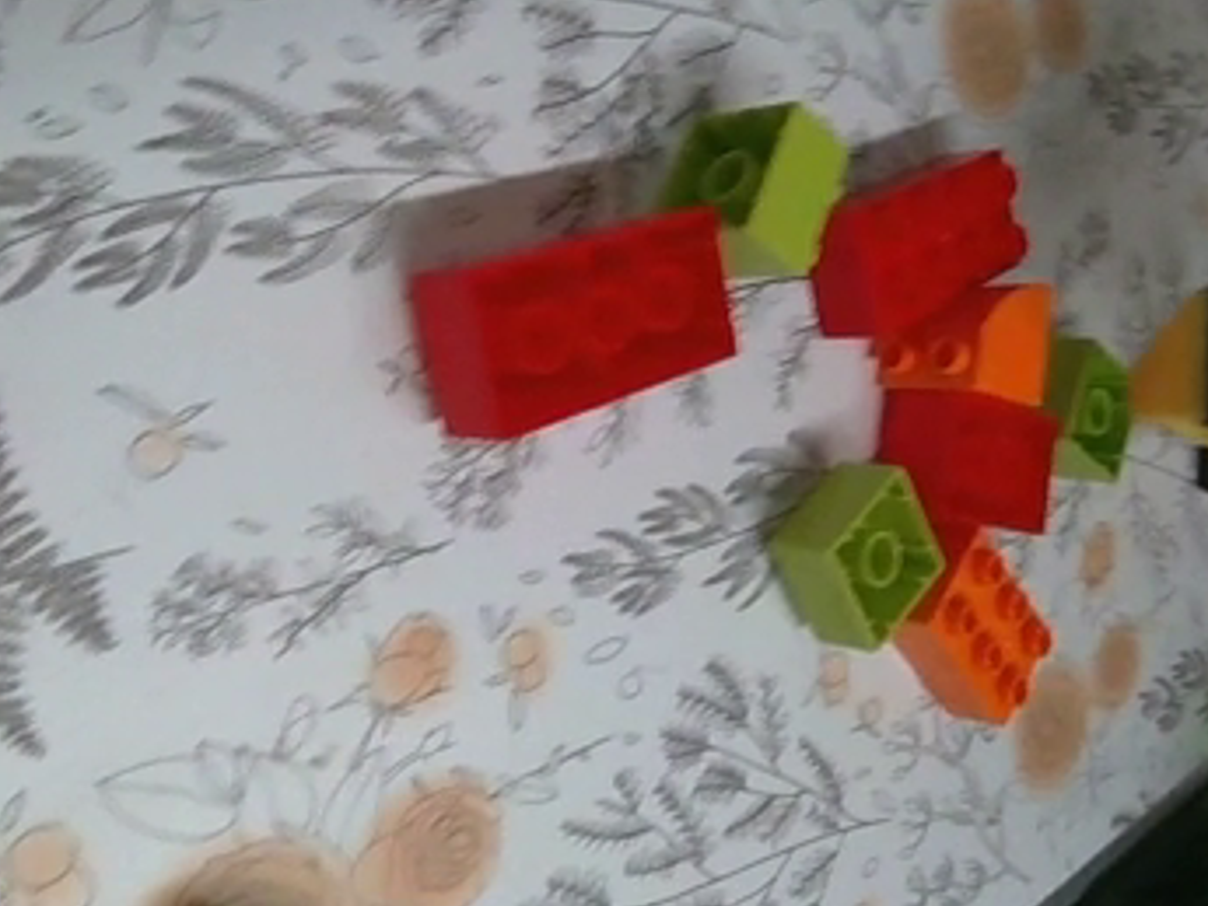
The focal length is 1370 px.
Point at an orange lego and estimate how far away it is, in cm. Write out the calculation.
Position in the image: (985, 341)
Endpoints: (914, 329), (1047, 346)
Apparent size = sqrt((1047 - 914)^2 + (346 - 329)^2) = 134 px
Actual size: about 3.5 cm
Distance from the camera = focal length * actual size / apparent size = 1370 * 3.5 / 134 = 35.8 cm
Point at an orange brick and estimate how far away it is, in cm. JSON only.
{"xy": [978, 638], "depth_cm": 35.3}
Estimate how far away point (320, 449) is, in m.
0.246
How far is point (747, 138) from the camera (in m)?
0.294
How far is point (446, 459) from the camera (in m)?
0.264
